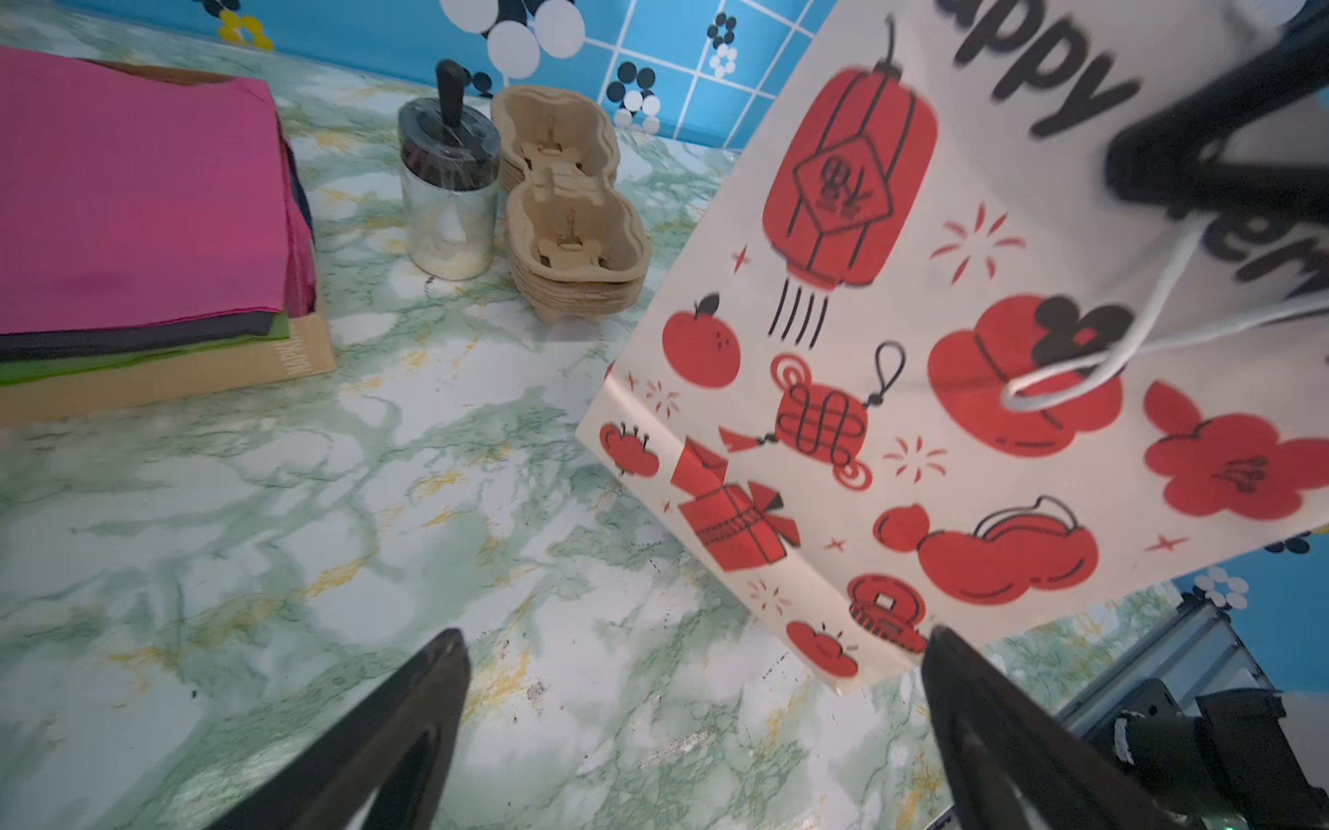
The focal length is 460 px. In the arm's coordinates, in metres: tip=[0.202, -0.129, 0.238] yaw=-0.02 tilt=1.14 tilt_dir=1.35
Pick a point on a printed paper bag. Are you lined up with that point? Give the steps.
Printed paper bag: at (916, 252)
Going straight down, the gripper lands at: (528, 715)
Error right in the image ≈ 0.063 m
Error up in the image ≈ 0.103 m
Image right, in the arm's axes = (cos(yaw), sin(yaw)) = (cos(-0.02), sin(-0.02)) = (1.000, -0.020)
Image up, in the arm's axes = (-sin(yaw), cos(yaw)) = (0.020, 1.000)
Move = error right × image right + error up × image up = 0.063 × (1.000, -0.020) + 0.103 × (0.020, 1.000) = (0.065, 0.102) m
Goal = tip + move = (0.202, -0.129) + (0.065, 0.102) = (0.267, -0.027) m
Distance to move = √(0.065² + 0.102²) = 0.121 m
Lined up (within 0.02 m)? 0.121 ≥ 0.02, so no
